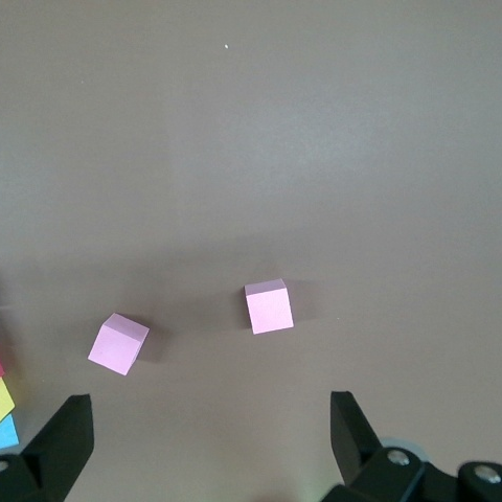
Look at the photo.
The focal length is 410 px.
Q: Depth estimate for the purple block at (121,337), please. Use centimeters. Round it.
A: It's 60 cm away.
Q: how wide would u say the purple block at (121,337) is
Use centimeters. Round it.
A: Approximately 6 cm.
